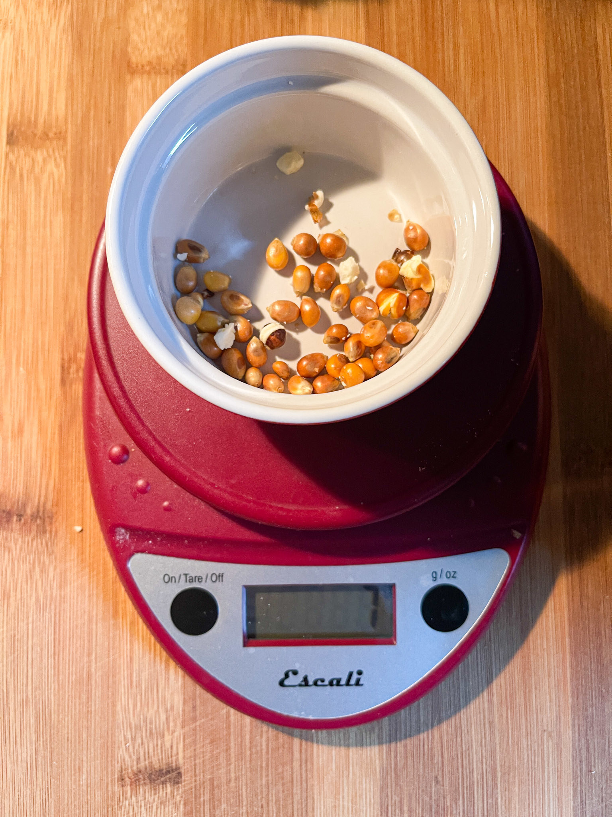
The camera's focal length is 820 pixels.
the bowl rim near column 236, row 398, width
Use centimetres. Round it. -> ~10 centimetres
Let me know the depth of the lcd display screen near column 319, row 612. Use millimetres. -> ~252 millimetres
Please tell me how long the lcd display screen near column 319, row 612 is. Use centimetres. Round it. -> ~5 centimetres
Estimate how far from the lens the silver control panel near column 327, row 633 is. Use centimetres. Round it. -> ~25 centimetres
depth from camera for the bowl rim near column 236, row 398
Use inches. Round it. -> ~8 inches
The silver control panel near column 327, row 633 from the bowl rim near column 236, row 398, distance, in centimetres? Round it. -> ~10 centimetres
